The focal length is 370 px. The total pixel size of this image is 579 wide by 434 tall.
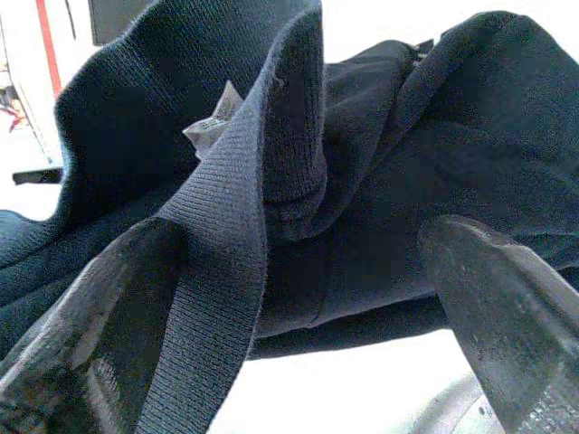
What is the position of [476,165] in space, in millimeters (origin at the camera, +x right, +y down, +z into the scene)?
(60, -15, 119)

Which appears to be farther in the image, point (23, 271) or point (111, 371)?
point (23, 271)

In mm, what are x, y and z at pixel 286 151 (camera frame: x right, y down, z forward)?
(-1, -16, 94)

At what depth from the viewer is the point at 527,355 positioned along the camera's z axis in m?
0.061

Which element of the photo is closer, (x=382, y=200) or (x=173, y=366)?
(x=173, y=366)

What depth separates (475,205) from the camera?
0.383 feet

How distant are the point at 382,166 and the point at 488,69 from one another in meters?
0.058

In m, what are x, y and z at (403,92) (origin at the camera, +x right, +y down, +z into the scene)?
(0.038, -0.040, 0.124)

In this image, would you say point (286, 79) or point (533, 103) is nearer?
point (286, 79)

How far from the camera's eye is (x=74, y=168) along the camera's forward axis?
9.9 centimetres

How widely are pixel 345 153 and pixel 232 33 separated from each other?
49 mm

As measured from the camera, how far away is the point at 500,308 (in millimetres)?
67

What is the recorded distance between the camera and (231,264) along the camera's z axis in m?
0.092

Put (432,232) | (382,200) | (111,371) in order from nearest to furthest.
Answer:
(111,371), (432,232), (382,200)

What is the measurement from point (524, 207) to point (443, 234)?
48 millimetres

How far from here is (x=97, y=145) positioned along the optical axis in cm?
10.1

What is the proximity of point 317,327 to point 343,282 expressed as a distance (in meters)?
0.018

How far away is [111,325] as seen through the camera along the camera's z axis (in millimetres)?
62

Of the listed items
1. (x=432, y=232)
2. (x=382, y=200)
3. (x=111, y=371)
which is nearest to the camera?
(x=111, y=371)

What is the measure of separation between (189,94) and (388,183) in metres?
0.066

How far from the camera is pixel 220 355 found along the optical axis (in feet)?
0.294

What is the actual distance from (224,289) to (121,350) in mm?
31

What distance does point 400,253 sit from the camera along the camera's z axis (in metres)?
0.111
